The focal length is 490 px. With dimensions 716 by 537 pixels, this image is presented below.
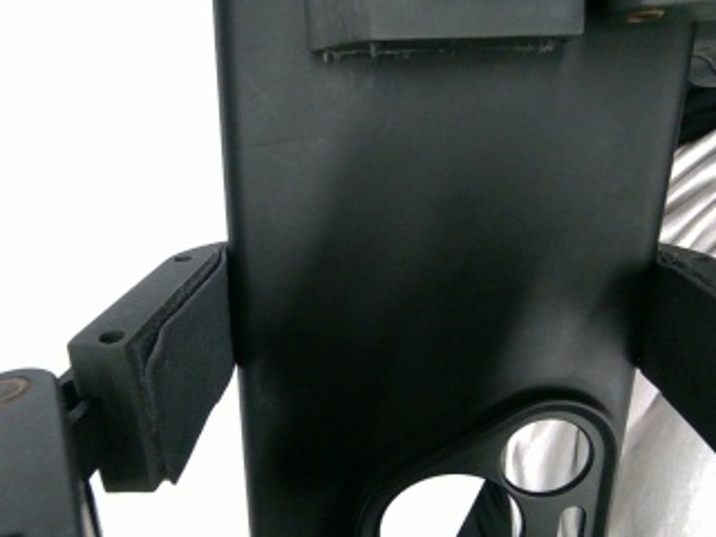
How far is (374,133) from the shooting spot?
7.7cm

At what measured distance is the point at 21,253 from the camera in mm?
156

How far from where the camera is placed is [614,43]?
72mm

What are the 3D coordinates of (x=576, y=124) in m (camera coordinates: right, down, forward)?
(0.035, -0.023, 0.074)

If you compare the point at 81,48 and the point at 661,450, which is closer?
the point at 81,48

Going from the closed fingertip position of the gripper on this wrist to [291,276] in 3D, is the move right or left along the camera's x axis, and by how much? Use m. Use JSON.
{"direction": "left", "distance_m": 0.031}

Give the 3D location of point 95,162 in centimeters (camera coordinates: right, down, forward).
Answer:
(-7.9, -3.2, 15.4)

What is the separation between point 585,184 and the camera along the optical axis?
78 mm

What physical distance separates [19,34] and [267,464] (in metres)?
0.14

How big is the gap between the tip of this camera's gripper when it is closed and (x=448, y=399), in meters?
0.03

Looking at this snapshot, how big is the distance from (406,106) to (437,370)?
1.81 inches

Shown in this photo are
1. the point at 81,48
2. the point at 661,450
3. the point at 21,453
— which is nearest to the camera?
the point at 21,453

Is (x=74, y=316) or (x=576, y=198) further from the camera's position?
(x=74, y=316)

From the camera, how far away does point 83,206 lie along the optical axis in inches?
6.16

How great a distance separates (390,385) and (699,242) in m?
0.25

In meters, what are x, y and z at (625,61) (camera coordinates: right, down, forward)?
(0.042, -0.033, 0.072)

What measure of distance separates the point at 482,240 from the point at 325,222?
2.6 centimetres

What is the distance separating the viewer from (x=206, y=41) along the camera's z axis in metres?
0.15

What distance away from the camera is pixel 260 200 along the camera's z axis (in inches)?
3.18

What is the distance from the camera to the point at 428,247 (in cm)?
8.2

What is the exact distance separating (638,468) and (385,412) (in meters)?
0.24

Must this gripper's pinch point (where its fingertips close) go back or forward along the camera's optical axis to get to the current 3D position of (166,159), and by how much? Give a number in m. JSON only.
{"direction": "forward", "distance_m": 0.048}

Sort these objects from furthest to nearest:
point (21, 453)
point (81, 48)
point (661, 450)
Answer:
point (661, 450), point (81, 48), point (21, 453)

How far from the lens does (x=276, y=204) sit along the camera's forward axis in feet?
0.27

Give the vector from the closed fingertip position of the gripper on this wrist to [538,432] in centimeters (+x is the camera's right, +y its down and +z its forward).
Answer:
(9.2, 10.0, 18.2)

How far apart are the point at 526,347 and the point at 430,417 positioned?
22 mm

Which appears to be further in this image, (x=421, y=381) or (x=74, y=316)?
(x=74, y=316)
